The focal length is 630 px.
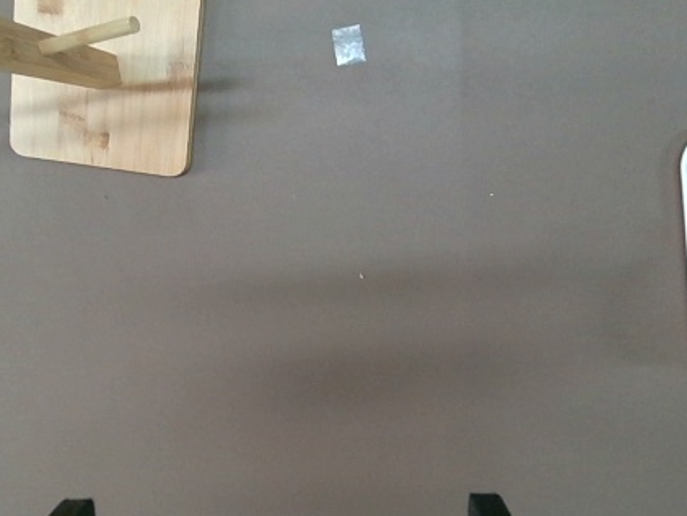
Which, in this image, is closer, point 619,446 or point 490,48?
point 490,48

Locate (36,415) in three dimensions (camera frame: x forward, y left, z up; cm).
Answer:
(60.0, 29.9, -15.4)

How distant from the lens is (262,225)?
55.5 cm

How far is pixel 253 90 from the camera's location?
0.536 metres

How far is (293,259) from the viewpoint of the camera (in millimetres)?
558

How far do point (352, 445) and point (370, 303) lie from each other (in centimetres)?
13.7

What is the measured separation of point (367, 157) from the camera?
0.540 metres

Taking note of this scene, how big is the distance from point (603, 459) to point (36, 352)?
0.536m

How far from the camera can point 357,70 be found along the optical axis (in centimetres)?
52.8

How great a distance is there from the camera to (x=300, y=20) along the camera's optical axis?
1.719ft

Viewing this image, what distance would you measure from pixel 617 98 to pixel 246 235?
0.330m

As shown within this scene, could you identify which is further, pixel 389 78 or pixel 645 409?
pixel 645 409

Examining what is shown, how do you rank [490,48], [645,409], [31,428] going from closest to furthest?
[490,48], [645,409], [31,428]

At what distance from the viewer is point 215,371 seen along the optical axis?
58.0 cm

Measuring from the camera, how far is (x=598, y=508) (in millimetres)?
579

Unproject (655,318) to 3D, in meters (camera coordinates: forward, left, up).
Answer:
(0.548, -0.269, -0.052)

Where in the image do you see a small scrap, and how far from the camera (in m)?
(349,43), 0.525 m

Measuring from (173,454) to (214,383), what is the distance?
0.086 m
